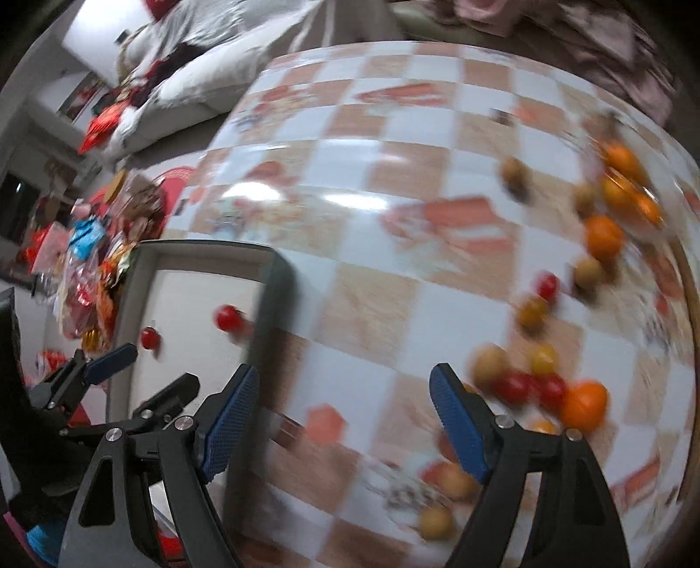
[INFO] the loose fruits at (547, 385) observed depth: 12.7 centimeters
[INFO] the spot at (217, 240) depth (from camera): 20.5 centimeters
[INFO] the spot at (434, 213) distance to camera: 19.0 centimeters
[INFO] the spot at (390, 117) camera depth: 22.6 centimeters
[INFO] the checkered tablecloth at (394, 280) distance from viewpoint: 18.8 centimeters
